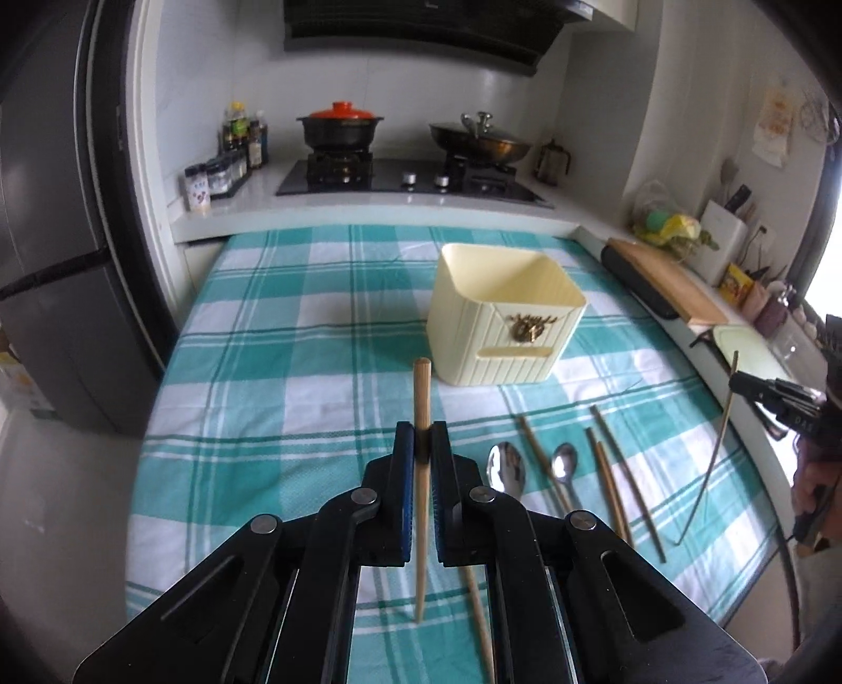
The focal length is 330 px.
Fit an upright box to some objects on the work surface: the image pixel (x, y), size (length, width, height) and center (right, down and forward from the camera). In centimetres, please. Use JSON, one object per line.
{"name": "metal spoon", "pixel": [564, 461], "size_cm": [6.7, 3.2, 2.3], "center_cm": [16.0, 14.1, 29.6]}

